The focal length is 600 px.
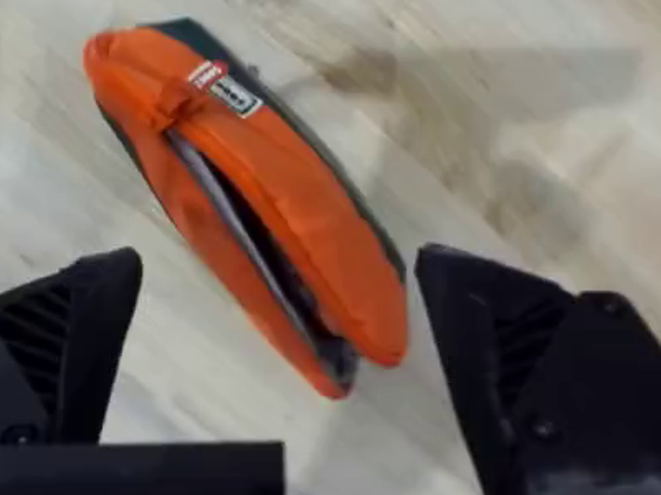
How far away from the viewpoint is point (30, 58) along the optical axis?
34.4 cm

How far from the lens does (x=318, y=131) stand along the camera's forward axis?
35.6 centimetres

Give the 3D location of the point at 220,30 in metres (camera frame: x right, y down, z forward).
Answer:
(-0.064, -0.126, 0.340)

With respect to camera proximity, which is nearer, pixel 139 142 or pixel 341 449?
pixel 139 142

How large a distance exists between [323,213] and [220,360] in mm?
153

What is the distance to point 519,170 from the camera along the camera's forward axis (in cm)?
36.3

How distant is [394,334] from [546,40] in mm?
184

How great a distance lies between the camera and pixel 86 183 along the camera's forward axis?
364 mm

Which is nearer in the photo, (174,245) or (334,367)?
(334,367)

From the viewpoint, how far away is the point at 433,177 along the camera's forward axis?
36.4 centimetres

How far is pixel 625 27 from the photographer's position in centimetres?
34.1

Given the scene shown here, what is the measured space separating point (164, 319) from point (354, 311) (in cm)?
15.1

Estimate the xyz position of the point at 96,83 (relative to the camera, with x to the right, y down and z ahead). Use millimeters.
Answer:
(-110, -78, 273)

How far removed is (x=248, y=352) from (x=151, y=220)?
0.107 metres

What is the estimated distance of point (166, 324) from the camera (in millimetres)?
390

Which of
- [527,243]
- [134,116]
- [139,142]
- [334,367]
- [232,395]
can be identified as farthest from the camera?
[232,395]

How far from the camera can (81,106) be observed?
0.352 m
